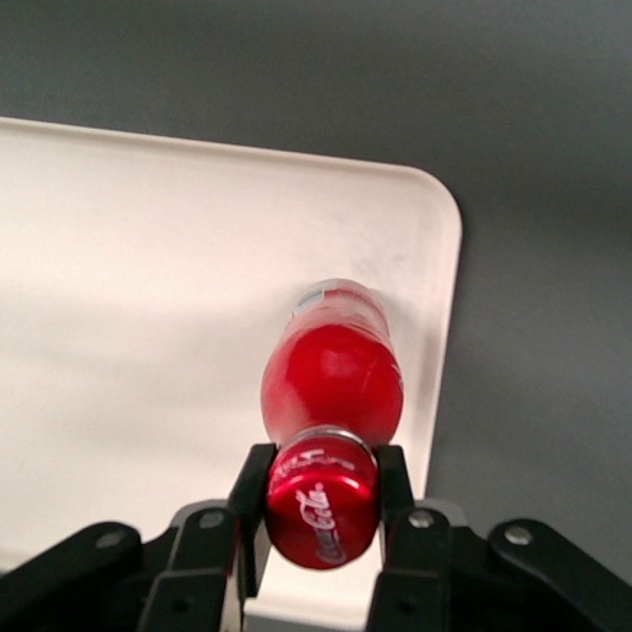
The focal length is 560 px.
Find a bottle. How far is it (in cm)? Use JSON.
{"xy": [330, 379], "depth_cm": 17.0}
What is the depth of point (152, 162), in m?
0.327
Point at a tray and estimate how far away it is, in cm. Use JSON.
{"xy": [93, 285], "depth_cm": 33.0}
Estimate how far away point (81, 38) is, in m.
0.326
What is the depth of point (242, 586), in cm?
11.3
